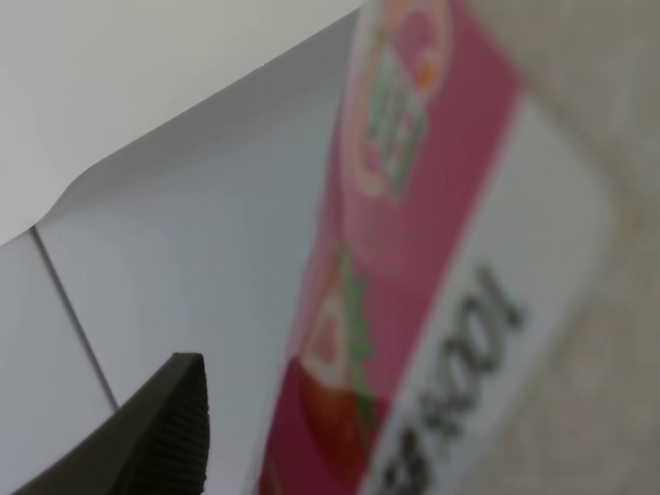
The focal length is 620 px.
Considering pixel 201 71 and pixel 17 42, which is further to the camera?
pixel 201 71

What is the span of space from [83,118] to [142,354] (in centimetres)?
13.1

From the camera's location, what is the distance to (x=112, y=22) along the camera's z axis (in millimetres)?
226

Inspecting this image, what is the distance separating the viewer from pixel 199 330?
1.084 ft

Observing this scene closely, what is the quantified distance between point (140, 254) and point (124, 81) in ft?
0.330

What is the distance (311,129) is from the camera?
311mm

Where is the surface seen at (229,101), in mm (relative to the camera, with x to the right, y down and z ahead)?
(-48, -73, 305)

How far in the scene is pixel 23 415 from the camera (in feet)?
1.144

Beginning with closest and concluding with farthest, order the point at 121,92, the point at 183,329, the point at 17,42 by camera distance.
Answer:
the point at 17,42 → the point at 121,92 → the point at 183,329

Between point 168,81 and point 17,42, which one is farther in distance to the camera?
point 168,81

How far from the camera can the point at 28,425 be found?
349 millimetres

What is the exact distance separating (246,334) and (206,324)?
22 millimetres

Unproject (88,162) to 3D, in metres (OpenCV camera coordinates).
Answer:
(-0.112, -0.042, 0.294)

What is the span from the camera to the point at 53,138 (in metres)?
0.266

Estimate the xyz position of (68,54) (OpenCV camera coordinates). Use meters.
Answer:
(-0.094, -0.072, 0.228)

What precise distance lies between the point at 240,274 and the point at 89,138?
98 millimetres

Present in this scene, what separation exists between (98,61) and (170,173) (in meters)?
0.083

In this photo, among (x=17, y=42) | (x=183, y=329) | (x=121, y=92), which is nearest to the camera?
(x=17, y=42)

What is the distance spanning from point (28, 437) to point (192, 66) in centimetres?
22.8

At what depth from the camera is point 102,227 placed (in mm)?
324

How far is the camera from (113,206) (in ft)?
1.049

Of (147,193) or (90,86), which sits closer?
(90,86)

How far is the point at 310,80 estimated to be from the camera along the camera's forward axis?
0.308m
